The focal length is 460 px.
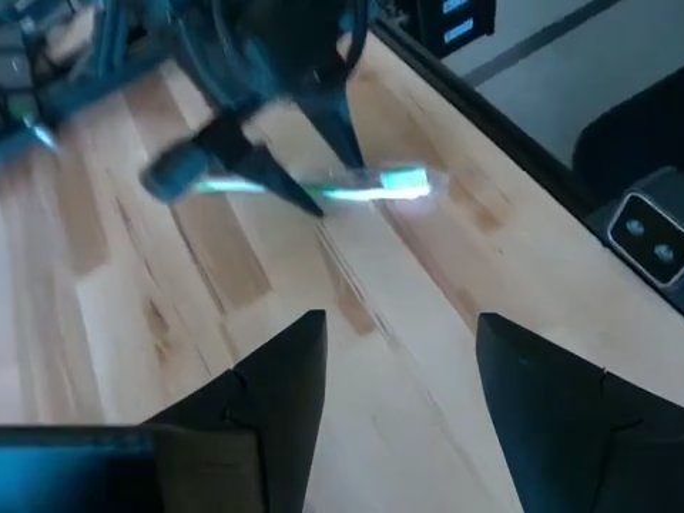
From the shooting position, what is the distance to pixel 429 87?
1.187ft

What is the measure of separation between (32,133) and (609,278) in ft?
1.70

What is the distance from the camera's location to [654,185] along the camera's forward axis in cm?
21.7

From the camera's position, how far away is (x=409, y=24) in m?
0.56

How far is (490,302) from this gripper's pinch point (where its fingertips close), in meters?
0.17

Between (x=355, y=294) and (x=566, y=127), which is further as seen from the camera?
(x=566, y=127)

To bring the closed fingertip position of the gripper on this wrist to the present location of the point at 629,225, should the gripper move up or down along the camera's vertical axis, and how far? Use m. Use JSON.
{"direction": "up", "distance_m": 0.036}

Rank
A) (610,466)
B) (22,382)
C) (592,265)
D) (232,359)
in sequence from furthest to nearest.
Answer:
(22,382) → (232,359) → (592,265) → (610,466)

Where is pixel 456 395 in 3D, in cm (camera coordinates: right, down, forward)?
(6.2, 7.5, 24.5)

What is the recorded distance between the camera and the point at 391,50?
397mm

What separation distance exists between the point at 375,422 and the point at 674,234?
17.7 cm

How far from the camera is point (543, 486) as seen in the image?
7.6 cm

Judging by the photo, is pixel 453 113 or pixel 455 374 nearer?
pixel 455 374

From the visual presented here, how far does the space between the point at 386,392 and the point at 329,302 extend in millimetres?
68

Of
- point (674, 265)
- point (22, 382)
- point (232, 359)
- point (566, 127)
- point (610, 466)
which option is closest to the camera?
point (610, 466)

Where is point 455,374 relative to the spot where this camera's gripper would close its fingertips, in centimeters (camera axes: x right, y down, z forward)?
(4.8, 4.5, 14.2)

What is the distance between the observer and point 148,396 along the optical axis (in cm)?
29.5

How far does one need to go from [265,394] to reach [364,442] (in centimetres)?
19.8

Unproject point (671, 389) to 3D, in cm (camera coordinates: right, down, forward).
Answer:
(16.4, 6.6, 21.9)

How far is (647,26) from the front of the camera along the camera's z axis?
4.622ft

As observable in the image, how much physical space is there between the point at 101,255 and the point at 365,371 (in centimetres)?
23.5

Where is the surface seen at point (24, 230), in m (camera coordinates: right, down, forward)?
(-0.272, -0.023, 0.406)

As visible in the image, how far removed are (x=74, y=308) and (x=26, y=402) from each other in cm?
6.9

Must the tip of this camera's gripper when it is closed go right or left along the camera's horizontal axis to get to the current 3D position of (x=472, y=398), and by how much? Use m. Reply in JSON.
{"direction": "right", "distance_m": 0.055}

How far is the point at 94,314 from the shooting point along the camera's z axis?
0.34 meters

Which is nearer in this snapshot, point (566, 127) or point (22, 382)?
point (22, 382)

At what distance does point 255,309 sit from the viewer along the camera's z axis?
30.5 centimetres
